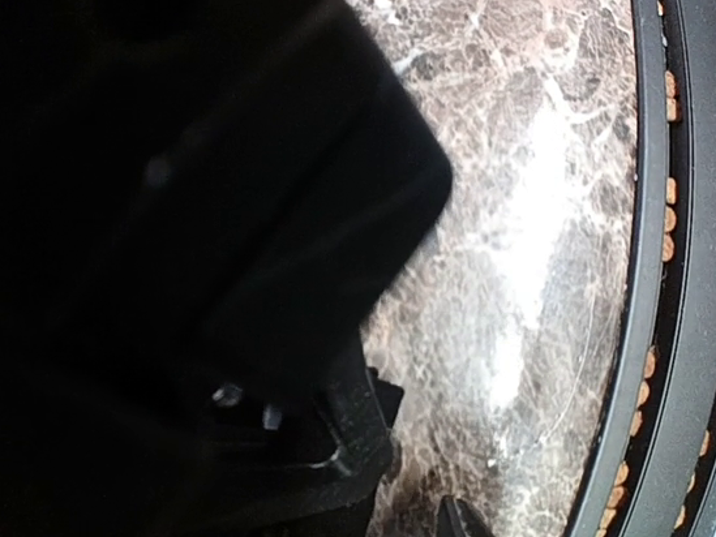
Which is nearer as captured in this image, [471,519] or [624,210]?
[471,519]

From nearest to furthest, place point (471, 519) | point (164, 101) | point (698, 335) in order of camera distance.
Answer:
point (164, 101) → point (471, 519) → point (698, 335)

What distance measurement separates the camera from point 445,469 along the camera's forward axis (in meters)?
0.108

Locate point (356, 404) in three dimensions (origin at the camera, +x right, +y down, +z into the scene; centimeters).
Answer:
(0.0, 2.4, 7.8)

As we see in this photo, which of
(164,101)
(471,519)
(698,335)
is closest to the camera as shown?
(164,101)

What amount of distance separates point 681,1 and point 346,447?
17.3 centimetres

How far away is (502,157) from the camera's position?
0.363 ft

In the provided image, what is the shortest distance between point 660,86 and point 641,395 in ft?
0.304

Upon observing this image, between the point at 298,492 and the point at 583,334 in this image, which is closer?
the point at 298,492

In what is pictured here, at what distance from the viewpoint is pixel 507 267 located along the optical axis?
0.109 m

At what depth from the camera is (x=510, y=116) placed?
0.111 metres

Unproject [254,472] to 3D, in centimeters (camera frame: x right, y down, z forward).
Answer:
(-1.9, 3.7, 7.4)

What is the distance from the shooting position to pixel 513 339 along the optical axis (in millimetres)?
108

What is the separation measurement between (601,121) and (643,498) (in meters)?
0.110

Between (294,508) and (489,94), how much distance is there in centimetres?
11.0

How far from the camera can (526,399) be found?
10.7 cm

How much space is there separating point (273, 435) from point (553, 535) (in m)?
0.086

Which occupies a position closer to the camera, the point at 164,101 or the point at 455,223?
the point at 164,101

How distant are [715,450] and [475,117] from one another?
0.128 metres

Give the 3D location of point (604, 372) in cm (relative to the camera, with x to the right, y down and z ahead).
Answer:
(6.6, 2.8, 10.5)

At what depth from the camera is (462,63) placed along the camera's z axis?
11.3 cm

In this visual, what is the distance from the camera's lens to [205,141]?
0.020 m

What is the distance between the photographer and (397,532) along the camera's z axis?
108mm
